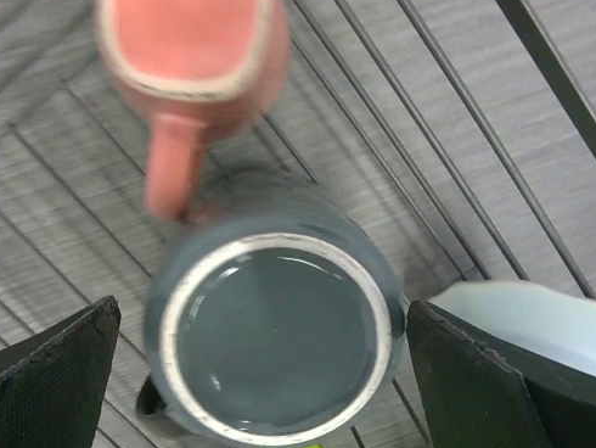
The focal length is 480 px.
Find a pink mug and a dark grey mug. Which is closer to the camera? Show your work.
Pink mug: at (195, 39), depth ≈ 12.1 cm
Dark grey mug: at (275, 313), depth ≈ 14.4 cm
Compare the depths: 12.1 < 14.4
Closer to the camera: pink mug
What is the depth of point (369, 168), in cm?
24.6
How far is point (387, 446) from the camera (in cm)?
28.7
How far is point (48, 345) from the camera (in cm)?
10.2
